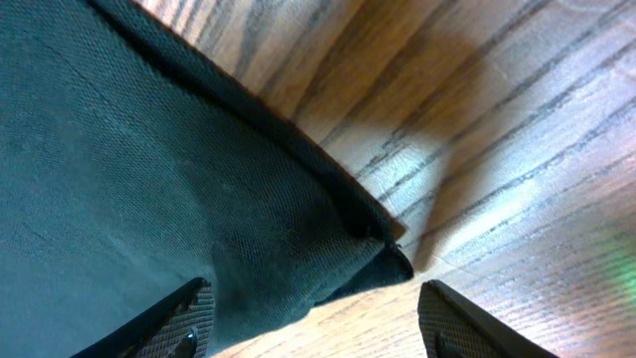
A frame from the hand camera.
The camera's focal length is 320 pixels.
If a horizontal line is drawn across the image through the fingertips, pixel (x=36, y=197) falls above it.
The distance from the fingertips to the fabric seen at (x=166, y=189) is 53mm.
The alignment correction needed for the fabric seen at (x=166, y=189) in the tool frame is 42mm left and 30mm up.
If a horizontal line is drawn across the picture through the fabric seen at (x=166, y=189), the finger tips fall below it.
